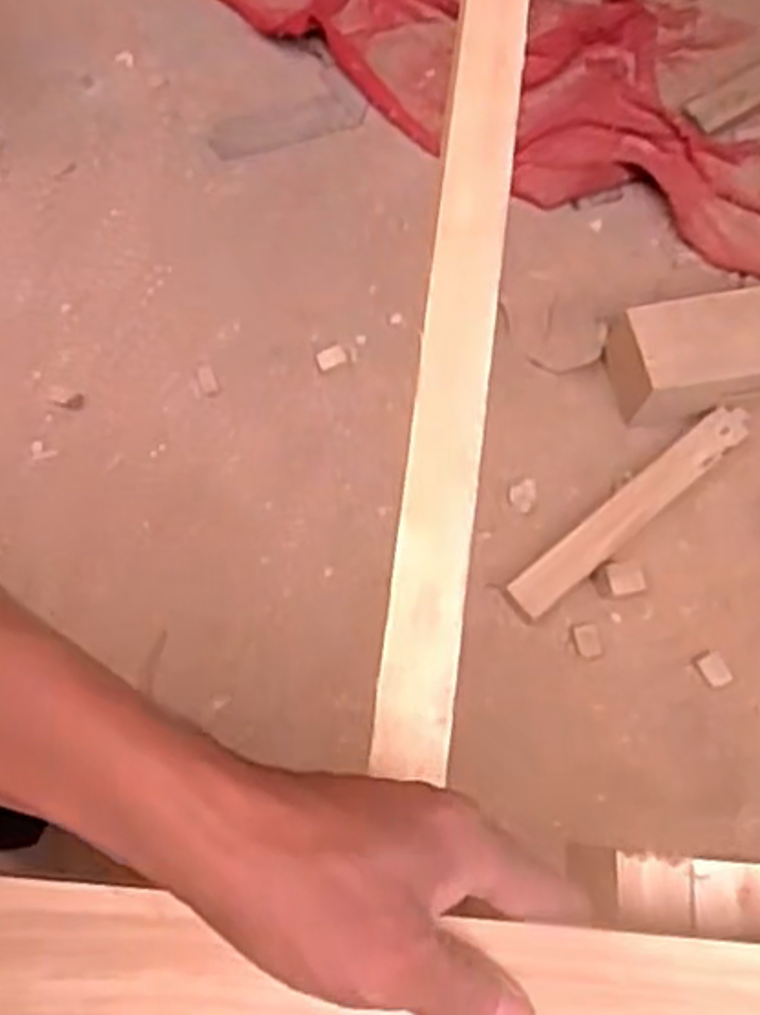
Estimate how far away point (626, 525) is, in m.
1.363
